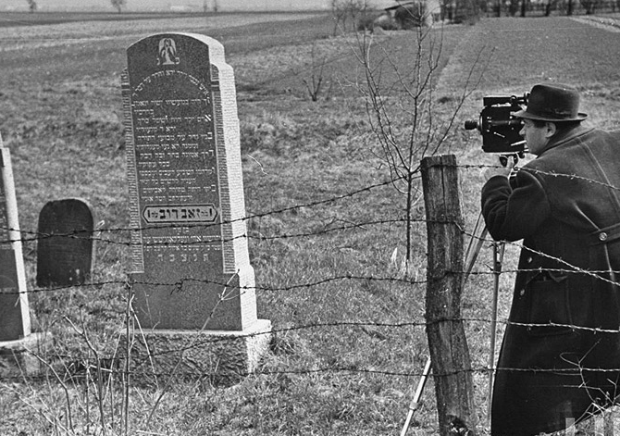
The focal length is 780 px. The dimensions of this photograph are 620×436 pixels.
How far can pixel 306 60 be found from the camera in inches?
924

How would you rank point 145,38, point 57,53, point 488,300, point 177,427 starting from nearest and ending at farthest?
point 177,427 → point 145,38 → point 488,300 → point 57,53

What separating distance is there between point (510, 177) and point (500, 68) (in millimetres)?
17579

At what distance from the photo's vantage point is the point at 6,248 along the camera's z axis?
6.34m

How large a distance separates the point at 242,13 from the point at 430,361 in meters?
29.2

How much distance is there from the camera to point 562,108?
3730mm

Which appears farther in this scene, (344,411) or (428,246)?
(344,411)

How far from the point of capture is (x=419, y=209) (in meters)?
10.3

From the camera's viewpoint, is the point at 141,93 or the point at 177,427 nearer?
the point at 177,427

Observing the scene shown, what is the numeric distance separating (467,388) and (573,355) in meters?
0.52

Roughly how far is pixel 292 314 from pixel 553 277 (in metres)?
3.35

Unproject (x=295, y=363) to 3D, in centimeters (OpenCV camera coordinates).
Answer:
(-11, 108, 585)

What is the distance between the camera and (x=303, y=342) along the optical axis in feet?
20.0

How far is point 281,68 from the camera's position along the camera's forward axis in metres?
23.1

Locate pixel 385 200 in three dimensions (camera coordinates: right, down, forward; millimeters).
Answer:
(1073, -250, 11160)

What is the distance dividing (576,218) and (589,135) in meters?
0.45

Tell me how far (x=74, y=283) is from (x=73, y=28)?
29395mm

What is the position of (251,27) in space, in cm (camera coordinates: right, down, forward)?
(-222, -721, 2971)

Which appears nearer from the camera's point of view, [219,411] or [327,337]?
[219,411]

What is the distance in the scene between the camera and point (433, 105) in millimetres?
16305

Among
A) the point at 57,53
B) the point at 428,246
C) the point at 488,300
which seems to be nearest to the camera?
the point at 428,246

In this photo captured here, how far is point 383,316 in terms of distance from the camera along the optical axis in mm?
6746

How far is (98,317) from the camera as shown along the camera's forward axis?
7.05 metres
